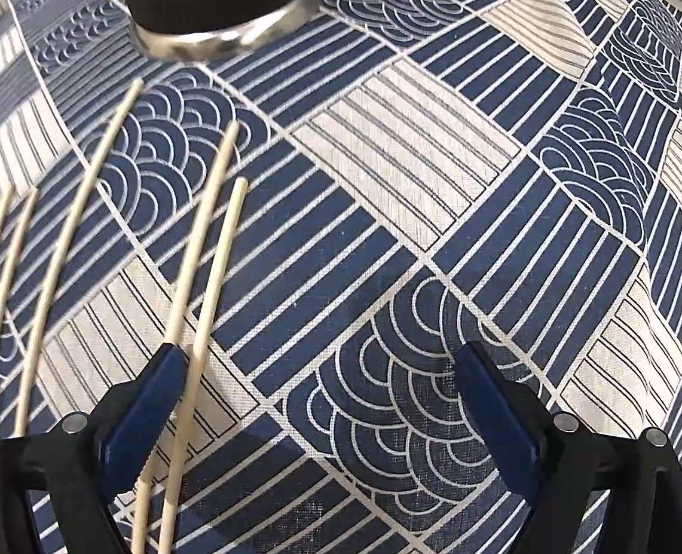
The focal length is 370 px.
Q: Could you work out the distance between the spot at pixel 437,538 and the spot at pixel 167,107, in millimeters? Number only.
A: 211
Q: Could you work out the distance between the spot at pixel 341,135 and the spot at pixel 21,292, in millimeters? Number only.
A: 159
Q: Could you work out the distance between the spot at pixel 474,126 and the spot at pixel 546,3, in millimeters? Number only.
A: 153
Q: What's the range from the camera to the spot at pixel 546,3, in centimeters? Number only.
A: 17.5
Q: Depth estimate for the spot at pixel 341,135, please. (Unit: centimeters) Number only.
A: 14.2
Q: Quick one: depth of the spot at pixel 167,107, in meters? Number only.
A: 0.144
